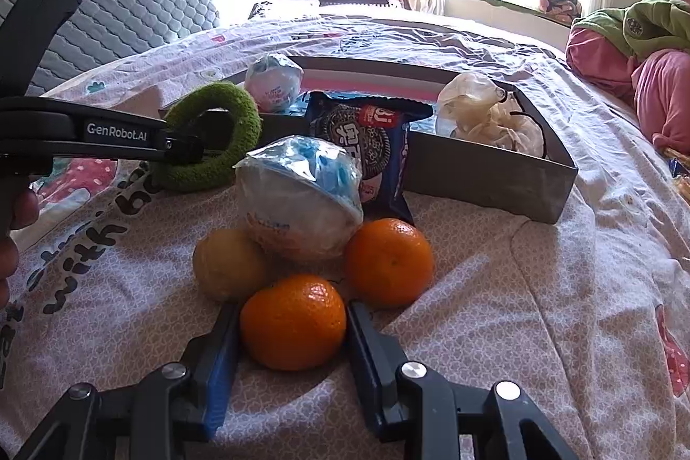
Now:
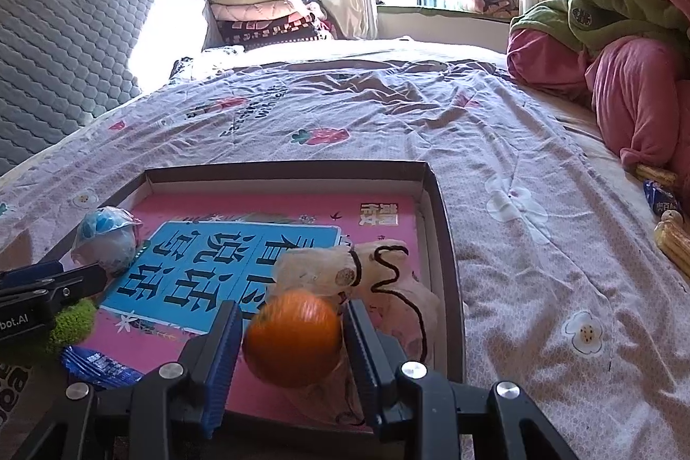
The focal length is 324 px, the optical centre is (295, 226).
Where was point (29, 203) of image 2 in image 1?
[136, 80]
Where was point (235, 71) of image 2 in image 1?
[322, 16]
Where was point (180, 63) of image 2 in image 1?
[260, 6]
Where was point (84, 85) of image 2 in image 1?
[172, 7]
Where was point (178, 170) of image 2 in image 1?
[311, 60]
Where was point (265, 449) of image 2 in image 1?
[451, 197]
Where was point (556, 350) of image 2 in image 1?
[610, 200]
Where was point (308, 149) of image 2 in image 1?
hidden
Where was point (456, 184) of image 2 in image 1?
hidden
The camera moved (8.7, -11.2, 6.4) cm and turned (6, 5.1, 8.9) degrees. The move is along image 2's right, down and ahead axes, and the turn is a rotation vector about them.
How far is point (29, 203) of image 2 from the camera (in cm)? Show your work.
Match in image 1: (136, 80)
Lens distortion: too large to triangulate
Estimated depth ≈ 37.8 cm
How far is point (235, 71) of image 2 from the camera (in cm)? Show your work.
Match in image 1: (322, 16)
Lens distortion: too large to triangulate
Estimated depth ≈ 88.4 cm
